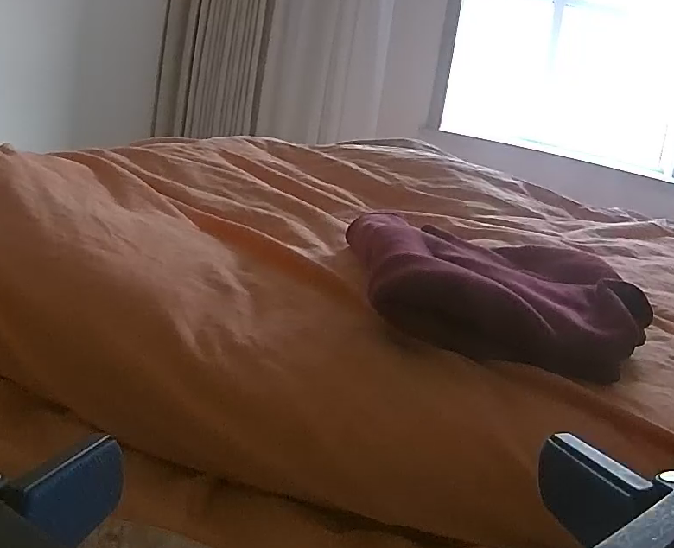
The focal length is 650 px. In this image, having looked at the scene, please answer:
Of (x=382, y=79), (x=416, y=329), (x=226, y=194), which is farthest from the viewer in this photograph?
(x=382, y=79)

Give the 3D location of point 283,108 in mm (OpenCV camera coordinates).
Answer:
(-254, -793, 3041)

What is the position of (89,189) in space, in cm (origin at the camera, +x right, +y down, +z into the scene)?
(-24.1, -8.3, 59.8)

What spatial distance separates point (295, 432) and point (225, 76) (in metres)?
2.917

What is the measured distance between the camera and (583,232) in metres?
0.942

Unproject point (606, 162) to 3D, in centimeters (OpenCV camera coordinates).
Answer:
(131.3, -54.9, 295.0)

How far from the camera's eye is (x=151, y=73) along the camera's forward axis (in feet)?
9.868

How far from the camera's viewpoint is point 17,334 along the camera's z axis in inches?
16.29

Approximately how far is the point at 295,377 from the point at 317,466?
6.0cm

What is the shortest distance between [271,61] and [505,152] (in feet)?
3.931

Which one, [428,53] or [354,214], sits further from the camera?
[428,53]

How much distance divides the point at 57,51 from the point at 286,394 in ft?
7.533

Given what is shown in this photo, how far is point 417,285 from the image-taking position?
416 mm

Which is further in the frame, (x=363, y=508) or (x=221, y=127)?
(x=221, y=127)

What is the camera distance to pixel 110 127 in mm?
2754

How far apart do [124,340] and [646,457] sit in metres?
0.342

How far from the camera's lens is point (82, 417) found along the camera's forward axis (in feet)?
1.323

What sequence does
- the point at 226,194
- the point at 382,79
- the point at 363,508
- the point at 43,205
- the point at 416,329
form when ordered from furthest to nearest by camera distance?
the point at 382,79
the point at 226,194
the point at 43,205
the point at 416,329
the point at 363,508

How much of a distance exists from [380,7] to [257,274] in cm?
265.2

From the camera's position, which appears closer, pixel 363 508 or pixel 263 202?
pixel 363 508

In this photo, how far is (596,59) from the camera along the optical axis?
336.9 cm

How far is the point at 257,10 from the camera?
293.4 cm

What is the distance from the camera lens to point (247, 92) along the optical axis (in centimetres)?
304.7
